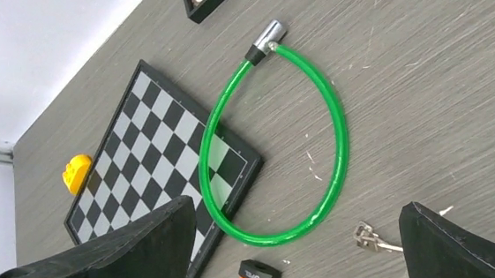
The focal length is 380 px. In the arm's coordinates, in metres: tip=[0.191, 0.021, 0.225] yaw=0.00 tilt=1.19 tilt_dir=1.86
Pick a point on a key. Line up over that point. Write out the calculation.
Key: at (369, 239)
Where the gripper would land: (449, 230)
Gap right in the picture ≈ -0.073 m
Gap up in the picture ≈ -0.006 m
Picture right, in the arm's axes = (cos(yaw), sin(yaw)) = (cos(0.00), sin(0.00)) = (1.000, 0.000)
Picture up, in the arm's axes = (-sin(yaw), cos(yaw)) = (0.000, 1.000)
Move = gap right × picture right + gap up × picture up = -0.073 × (1.000, 0.000) + (-0.006) × (0.000, 1.000) = (-0.073, -0.006) m
Goal = tip + move = (0.191, 0.021) + (-0.073, -0.006) = (0.118, 0.015) m
Distance to move = √((-0.073)² + (-0.006)²) = 0.073 m
Lined up before the move (within 0.02 m)? 0.073 ≥ 0.02, so no
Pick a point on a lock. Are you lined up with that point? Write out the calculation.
Lock: at (259, 274)
Where the gripper would land: (449, 230)
Gap right in the picture ≈ -0.187 m
Gap up in the picture ≈ -0.042 m
Picture right, in the arm's axes = (cos(yaw), sin(yaw)) = (cos(0.00), sin(0.00)) = (1.000, 0.000)
Picture up, in the arm's axes = (-sin(yaw), cos(yaw)) = (0.000, 1.000)
Move = gap right × picture right + gap up × picture up = -0.187 × (1.000, 0.000) + (-0.042) × (0.000, 1.000) = (-0.187, -0.042) m
Goal = tip + move = (0.191, 0.021) + (-0.187, -0.042) = (0.004, -0.021) m
Distance to move = √((-0.187)² + (-0.042)²) = 0.192 m
Lined up (within 0.02 m)? 0.192 ≥ 0.02, so no
